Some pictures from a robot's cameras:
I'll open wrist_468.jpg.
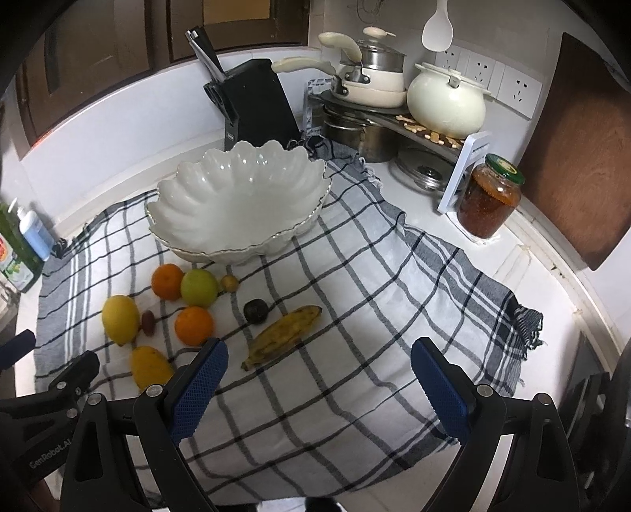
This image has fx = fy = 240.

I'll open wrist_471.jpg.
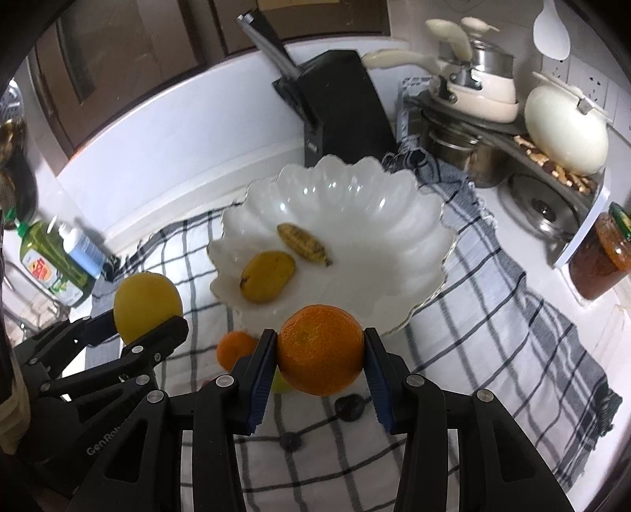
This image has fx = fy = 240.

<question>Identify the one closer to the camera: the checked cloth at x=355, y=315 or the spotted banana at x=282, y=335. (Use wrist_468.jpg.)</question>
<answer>The spotted banana.</answer>
